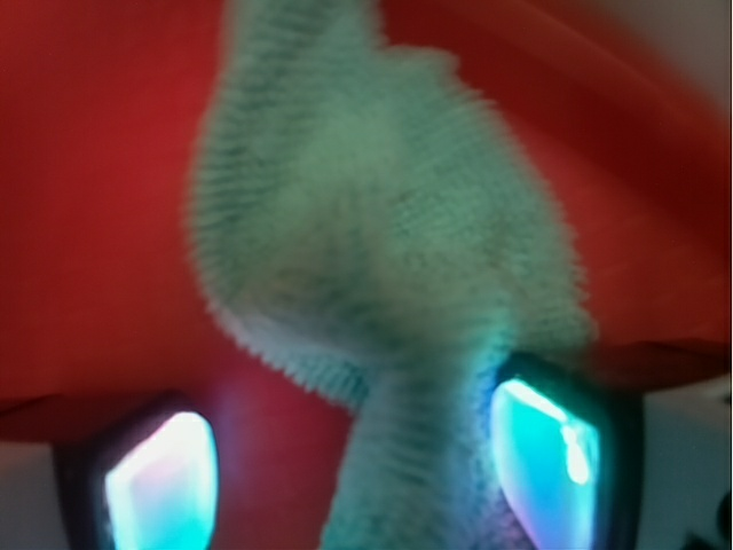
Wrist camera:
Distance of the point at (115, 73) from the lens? Estimated at 7.9 centimeters.
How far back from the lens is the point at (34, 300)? The depth is 7.1 centimeters.
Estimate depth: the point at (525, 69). About 9.3 centimeters from the camera.
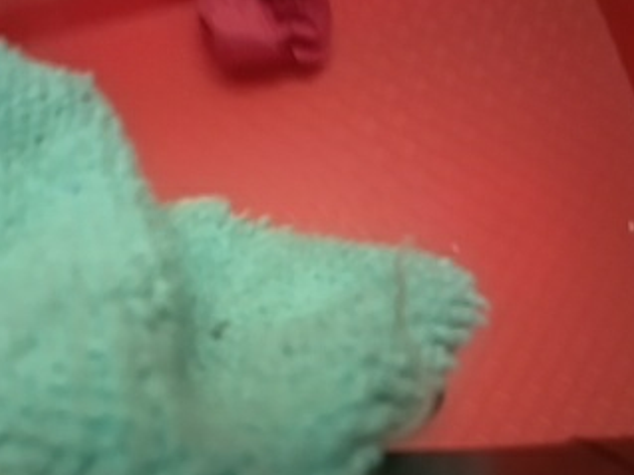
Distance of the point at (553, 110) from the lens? Estimated at 26.1 centimeters.
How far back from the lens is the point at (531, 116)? The depth is 26.0 centimeters.
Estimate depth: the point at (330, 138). About 25.1 centimeters from the camera.
